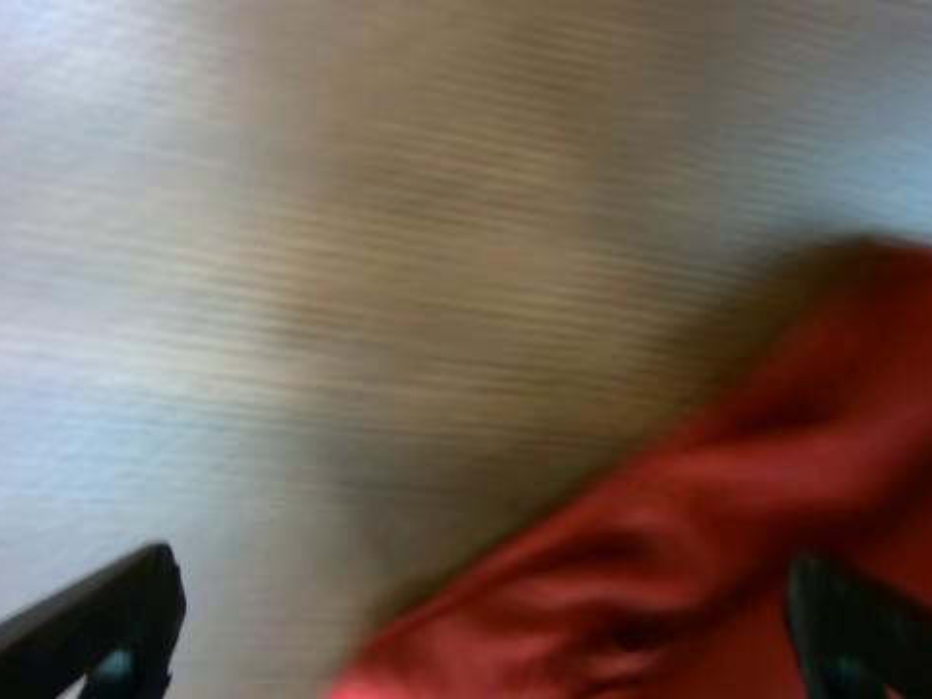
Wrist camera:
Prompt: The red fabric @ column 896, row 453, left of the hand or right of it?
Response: right

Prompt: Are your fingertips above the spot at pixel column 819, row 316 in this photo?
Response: nope

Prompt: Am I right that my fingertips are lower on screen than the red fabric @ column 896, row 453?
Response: yep

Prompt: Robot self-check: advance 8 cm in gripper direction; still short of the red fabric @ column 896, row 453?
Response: nope

